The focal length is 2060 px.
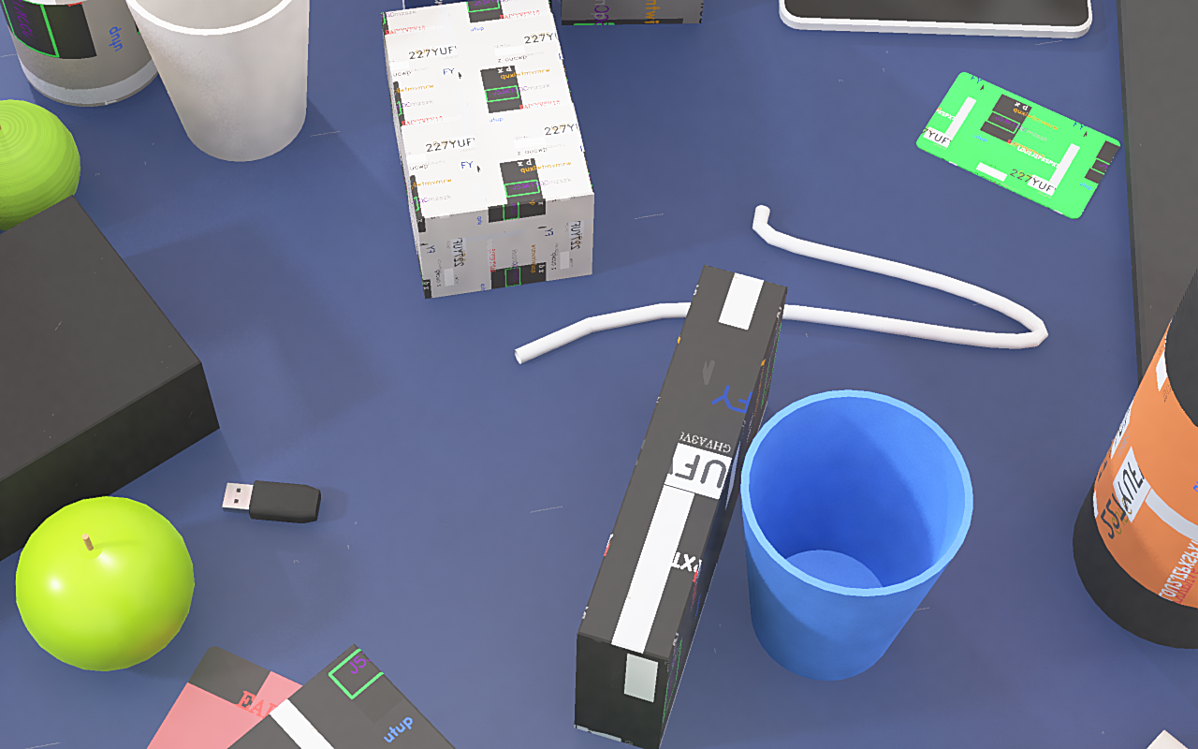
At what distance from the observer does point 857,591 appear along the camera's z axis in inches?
29.64

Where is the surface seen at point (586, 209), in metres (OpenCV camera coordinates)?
(-0.006, -0.073, 0.909)

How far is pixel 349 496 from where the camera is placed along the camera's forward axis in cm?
89.4

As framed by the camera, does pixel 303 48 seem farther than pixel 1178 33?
No

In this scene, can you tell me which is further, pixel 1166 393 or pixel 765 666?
pixel 765 666

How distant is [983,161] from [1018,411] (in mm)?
139

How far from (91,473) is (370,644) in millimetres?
139

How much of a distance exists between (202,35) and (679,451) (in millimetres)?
282

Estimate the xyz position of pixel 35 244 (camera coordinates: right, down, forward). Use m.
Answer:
(-0.243, -0.056, 0.889)

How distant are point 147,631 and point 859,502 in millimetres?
292

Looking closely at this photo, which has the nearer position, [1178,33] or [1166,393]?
[1166,393]

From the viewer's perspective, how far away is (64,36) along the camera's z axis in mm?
949

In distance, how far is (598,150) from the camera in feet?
3.258

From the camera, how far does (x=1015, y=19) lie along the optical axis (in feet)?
3.380

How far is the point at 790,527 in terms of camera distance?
2.821 ft

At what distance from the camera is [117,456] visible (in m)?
0.872

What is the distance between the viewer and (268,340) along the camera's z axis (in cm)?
93.4
